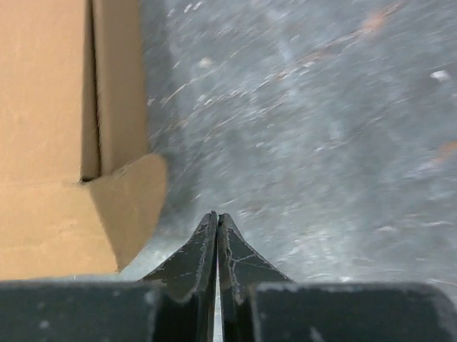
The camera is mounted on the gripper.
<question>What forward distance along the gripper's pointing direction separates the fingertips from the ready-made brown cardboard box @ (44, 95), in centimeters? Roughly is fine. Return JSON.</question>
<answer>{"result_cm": 8}</answer>
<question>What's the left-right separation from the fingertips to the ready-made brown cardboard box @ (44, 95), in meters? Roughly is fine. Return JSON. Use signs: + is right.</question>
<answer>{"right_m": -0.10}</answer>
